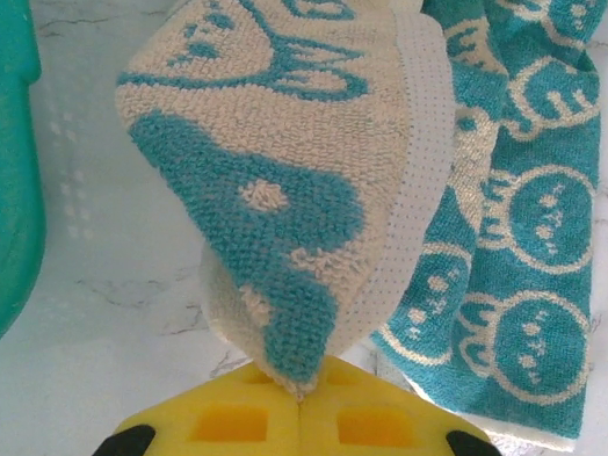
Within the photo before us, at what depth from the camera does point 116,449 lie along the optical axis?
0.059 metres

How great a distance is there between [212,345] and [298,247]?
0.423 ft

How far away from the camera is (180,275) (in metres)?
0.199

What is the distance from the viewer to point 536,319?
20.8 cm

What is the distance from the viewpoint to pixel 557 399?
20.0 centimetres

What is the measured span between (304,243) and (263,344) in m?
0.019

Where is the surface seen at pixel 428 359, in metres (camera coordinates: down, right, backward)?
(0.053, 0.051, -0.183)

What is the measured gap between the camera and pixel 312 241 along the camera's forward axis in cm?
8.4

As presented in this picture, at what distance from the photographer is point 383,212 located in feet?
0.307

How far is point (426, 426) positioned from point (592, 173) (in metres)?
0.201

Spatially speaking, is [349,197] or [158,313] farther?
[158,313]

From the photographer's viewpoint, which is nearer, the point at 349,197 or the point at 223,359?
the point at 349,197

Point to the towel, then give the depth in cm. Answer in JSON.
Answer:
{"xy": [275, 195], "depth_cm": 8.7}

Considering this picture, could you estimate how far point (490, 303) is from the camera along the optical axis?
210 millimetres

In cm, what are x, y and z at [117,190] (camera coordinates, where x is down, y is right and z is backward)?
(-1.6, -8.3, -20.0)

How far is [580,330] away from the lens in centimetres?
20.3

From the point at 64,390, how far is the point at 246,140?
6.03 inches

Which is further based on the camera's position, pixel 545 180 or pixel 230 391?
pixel 545 180
